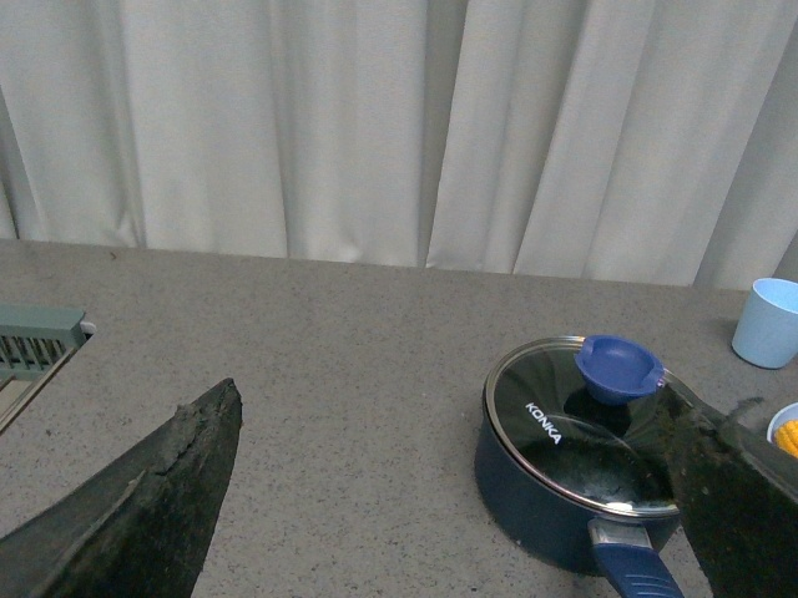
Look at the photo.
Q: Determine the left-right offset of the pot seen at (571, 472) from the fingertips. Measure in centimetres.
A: About 10.2 centimetres right.
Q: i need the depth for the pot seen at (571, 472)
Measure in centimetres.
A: The pot seen at (571, 472) sits about 32.1 centimetres away.
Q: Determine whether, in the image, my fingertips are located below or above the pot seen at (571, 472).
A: The fingertips appear above the pot seen at (571, 472) in the image.
